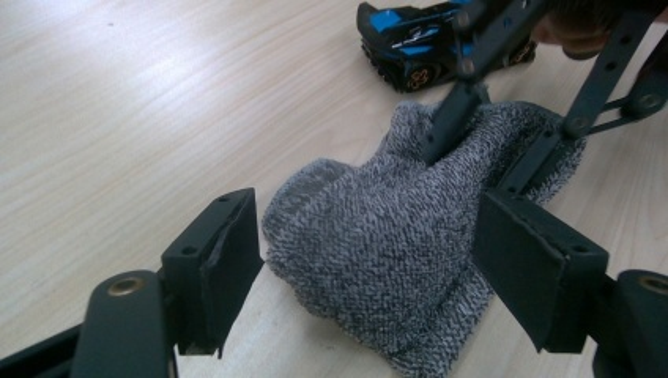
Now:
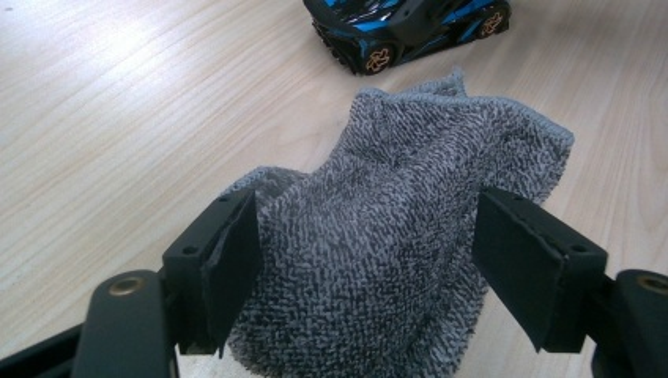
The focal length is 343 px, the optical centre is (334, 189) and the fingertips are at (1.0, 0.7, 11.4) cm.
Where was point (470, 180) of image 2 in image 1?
[493, 169]
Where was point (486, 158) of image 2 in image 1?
[507, 150]
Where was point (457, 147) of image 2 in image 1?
[481, 142]
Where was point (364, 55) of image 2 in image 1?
[407, 75]
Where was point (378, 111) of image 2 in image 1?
[415, 119]
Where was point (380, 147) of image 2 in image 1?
[417, 148]
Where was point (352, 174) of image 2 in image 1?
[393, 168]
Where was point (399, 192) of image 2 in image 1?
[432, 179]
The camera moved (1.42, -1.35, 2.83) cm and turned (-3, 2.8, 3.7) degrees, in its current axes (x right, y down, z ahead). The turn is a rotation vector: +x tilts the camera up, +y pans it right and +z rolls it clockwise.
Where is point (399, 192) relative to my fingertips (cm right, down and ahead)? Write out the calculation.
Match in image 1: (432, 179)
Lens distortion: small
Without the rotation = (432, 179) rotated by (3, -2.8, -3.7) degrees = (413, 156)
Disparity in y = 156 − 192 = -36 px
Pixels from centre = 156 − 189 = -33 px
Depth = (focal length × move down − pixels from centre × move ahead) / disparity = (343 × (-1.35) − (-33) × 2.83) / (-36) = (-463.05 − (-93.39)) / (-36) = -369.66 / (-36) = 10.3 cm
Right of the camera = (x − centre x) × depth / focal length = (399 − 334) × 10.3 / 343 = 2.0 cm
Down from the camera = (y − centre y) × depth / focal length = (192 − 189) × 10.3 / 343 = 0.1 cm
From the fingertips = (right, down, depth) − fingertips = (2.0, 0.1, 10.3) − (1.0, 0.7, 11.4) = (1.0, -0.6, -1.1) cm
Would closing now pinch that exact spot? yes
